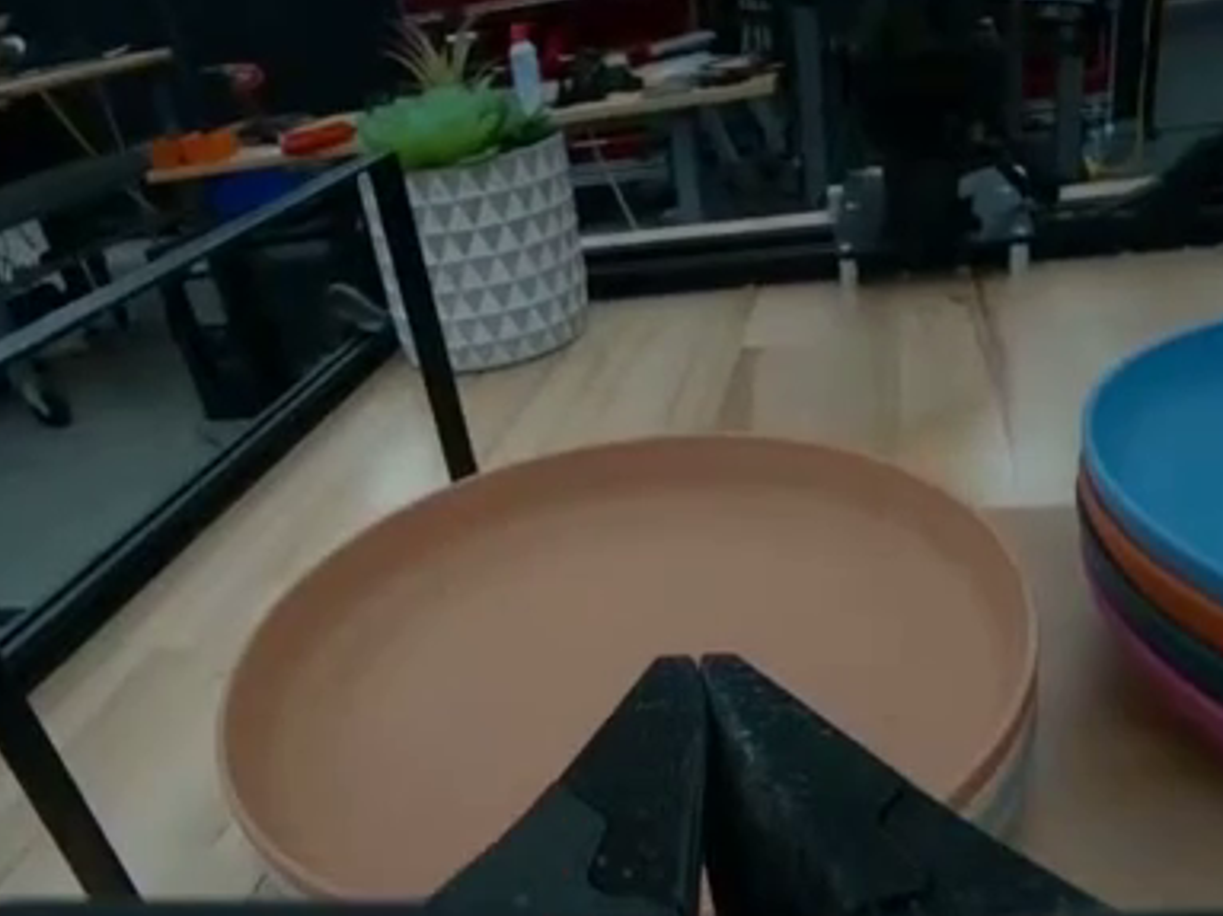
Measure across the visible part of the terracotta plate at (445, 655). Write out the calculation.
Actual span ≈ 18.4 cm
Edges: (225, 719), (1024, 584)
Apparent span = sqrt((1024 - 225)^2 + (719 - 584)^2) = 810 px
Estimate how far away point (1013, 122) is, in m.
0.645
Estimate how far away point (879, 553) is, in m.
0.279
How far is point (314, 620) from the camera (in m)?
0.276
